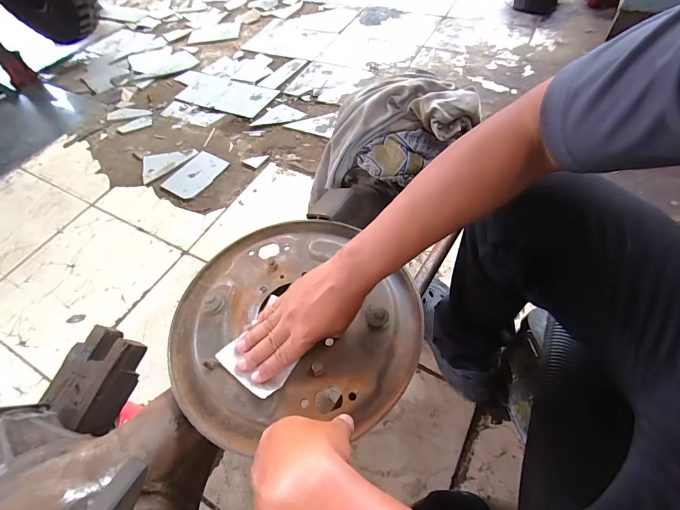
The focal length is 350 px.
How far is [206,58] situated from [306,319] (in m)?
1.530

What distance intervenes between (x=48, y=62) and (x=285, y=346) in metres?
1.912

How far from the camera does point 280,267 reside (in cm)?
46.8

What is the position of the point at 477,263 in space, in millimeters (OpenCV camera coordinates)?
(191, 12, 479)

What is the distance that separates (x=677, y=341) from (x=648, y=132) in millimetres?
235

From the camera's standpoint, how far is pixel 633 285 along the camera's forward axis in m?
0.365

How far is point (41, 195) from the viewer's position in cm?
104.6

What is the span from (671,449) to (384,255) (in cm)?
29.5

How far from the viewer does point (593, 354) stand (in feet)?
1.589

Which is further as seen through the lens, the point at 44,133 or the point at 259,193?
the point at 44,133

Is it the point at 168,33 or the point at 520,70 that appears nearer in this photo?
the point at 520,70

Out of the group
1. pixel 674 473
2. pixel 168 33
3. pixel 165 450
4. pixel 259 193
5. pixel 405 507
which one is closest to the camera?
pixel 405 507

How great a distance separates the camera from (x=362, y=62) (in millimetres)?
1343

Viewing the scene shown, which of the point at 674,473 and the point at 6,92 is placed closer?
the point at 674,473

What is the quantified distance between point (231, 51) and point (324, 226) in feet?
4.488

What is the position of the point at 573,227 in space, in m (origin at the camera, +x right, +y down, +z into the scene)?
(0.256, -0.030, 0.380)

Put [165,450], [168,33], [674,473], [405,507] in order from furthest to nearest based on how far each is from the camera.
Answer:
[168,33]
[165,450]
[674,473]
[405,507]

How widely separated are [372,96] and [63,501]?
0.575m

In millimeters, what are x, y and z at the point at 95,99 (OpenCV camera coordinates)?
(-923, -588, 1307)

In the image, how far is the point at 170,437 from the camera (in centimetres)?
36.3

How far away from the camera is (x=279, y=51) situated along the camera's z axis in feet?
4.841

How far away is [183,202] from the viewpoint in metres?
1.024

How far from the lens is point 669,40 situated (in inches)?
8.31
